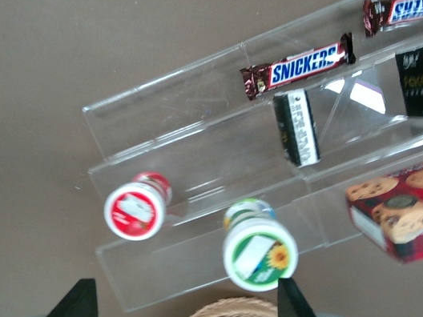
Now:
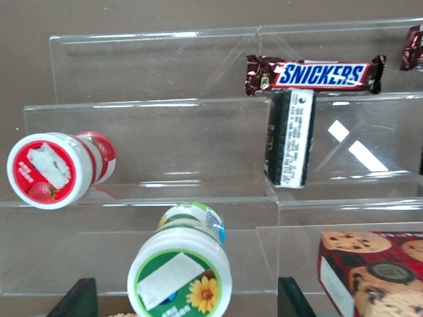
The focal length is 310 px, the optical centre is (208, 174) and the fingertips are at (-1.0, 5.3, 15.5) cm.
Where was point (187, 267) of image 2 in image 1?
[262, 243]
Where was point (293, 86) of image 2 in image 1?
[285, 82]
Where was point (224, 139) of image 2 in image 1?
[246, 143]
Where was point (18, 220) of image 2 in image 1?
[121, 254]
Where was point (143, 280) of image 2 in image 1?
[236, 261]
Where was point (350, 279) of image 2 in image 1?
[373, 216]
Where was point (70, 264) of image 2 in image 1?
[169, 273]
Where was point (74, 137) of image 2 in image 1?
[141, 181]
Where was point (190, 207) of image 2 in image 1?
[243, 204]
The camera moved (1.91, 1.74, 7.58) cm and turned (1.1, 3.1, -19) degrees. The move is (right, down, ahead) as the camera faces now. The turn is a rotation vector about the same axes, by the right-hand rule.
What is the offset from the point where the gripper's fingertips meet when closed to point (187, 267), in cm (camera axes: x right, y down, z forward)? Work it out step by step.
Same point in image 1: (262, 243)
Lens distortion: small
With the camera's turn undone = (262, 243) rotated by (-1.1, -3.1, 19) degrees = (219, 260)
Disparity in x = 219 - 187 = 32 px
Pixels from centre = 219 - 208 = 11 px
Depth = (focal length * move right - pixels from centre * move ahead) / disparity = (310 * 1.91 - 11 * 7.58) / 32 = (592.1 - 83.38) / 32 = 508.72 / 32 = 15.9 cm
Right of the camera = (x - centre x) * depth / focal length = (187 - 208) * 15.9 / 310 = -1.1 cm
Down from the camera = (y - centre y) * depth / focal length = (267 - 174) * 15.9 / 310 = 4.8 cm
Offset = (right, down, depth) - fingertips = (-1.1, 4.8, 15.9) - (-1.0, 5.3, 15.5) = (-0.1, -0.5, 0.4) cm
If I closed now, would that point be between the fingertips? yes
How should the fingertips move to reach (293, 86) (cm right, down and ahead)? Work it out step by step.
Same point in image 1: (285, 82)
Lens distortion: small
With the camera's turn undone = (285, 82) rotated by (-1.1, -3.1, 19) degrees = (292, 116)
Disparity in y = 116 - 86 = 30 px
Pixels from centre = 116 - 174 = -58 px
Depth = (focal length * move down - pixels from centre * move ahead) / disparity = (310 * 1.74 - (-58) * 7.58) / 30 = (539.4 - (-439.64)) / 30 = 979.04 / 30 = 32.6 cm
Right of the camera ≈ 9.1 cm
Down from the camera ≈ -9.3 cm
Offset = (right, down, depth) - fingertips = (9.1, -9.3, 32.6) - (-1.0, 5.3, 15.5) = (10.1, -14.6, 17.1) cm
If I closed now, would that point be between the fingertips? no
